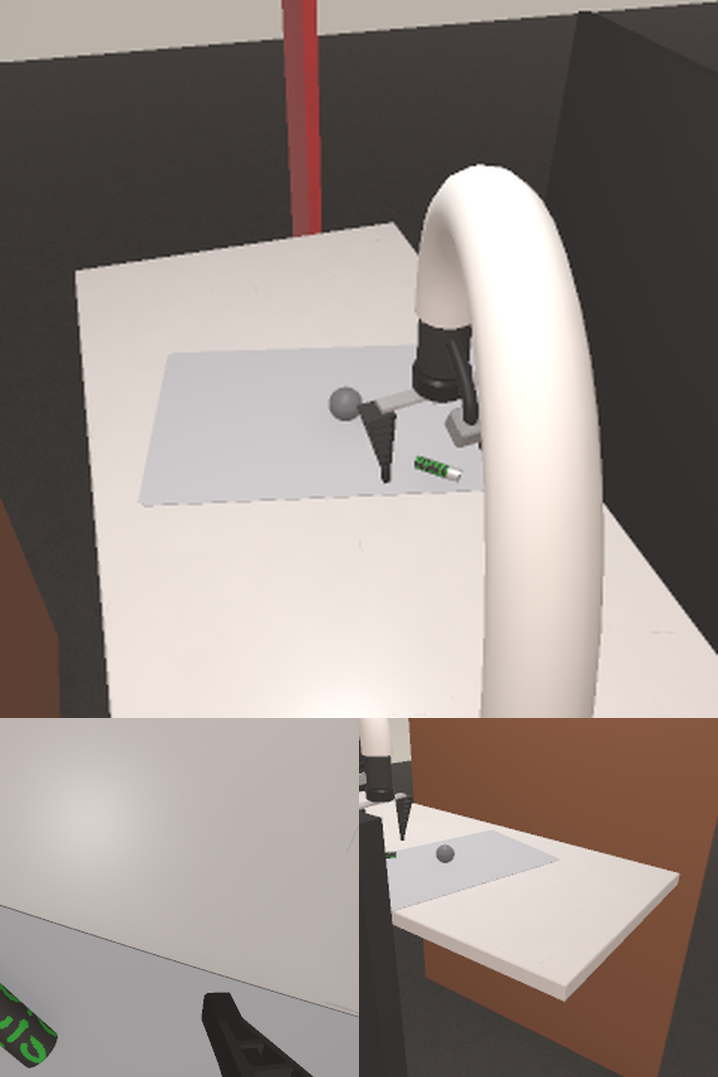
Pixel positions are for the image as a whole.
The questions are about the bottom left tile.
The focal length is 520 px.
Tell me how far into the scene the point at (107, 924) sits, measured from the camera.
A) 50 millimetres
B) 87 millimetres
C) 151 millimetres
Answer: C
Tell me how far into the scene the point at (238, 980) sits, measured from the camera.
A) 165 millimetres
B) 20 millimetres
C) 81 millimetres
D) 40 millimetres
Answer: A
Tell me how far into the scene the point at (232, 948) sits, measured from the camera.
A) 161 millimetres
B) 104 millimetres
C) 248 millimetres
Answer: A
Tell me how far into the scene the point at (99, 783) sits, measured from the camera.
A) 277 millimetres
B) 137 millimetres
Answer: B
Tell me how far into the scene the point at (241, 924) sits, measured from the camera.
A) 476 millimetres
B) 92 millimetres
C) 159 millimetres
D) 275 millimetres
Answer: C
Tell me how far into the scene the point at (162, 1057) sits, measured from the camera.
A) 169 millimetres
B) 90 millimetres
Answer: A
